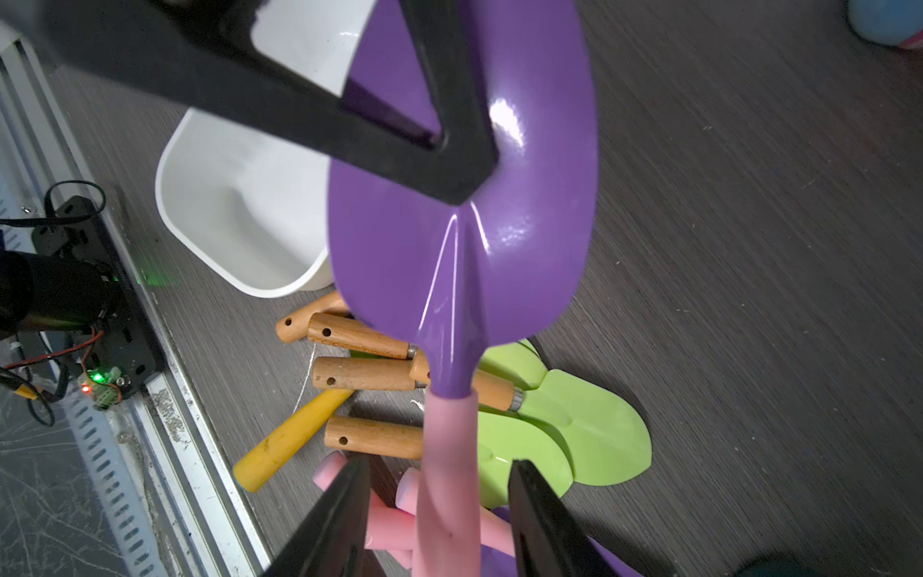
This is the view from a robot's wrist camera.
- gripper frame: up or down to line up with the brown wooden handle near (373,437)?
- Shift down.
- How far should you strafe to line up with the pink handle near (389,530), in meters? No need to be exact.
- Around 0.04 meters left.
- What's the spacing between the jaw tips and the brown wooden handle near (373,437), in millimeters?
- Roughly 169 millimeters.
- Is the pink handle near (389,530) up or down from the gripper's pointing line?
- It's down.
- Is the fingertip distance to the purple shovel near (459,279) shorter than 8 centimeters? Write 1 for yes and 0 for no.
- 1
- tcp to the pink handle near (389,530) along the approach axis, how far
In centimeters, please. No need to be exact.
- 7 centimeters or so.
